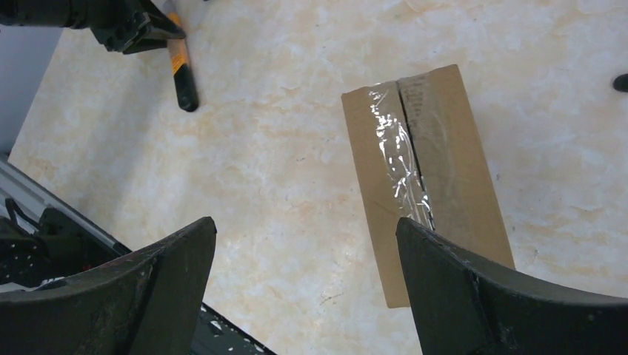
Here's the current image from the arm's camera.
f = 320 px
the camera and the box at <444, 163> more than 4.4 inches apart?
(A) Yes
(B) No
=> (A) Yes
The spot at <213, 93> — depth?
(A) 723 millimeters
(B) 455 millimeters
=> (B) 455 millimeters
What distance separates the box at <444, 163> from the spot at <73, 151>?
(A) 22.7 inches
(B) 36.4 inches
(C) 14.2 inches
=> (A) 22.7 inches
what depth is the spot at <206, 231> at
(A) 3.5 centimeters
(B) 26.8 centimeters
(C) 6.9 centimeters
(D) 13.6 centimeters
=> (D) 13.6 centimeters
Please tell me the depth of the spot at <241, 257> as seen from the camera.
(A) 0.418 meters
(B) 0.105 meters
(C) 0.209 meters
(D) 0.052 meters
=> (A) 0.418 meters
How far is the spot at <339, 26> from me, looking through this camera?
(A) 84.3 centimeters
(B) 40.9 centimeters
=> (B) 40.9 centimeters
